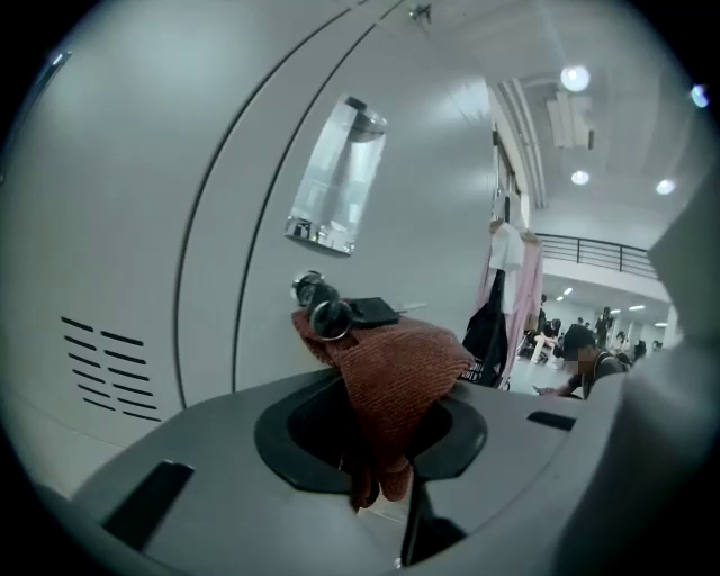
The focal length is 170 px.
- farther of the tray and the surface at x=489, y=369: No tray in this image.
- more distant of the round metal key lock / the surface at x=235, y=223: round metal key lock
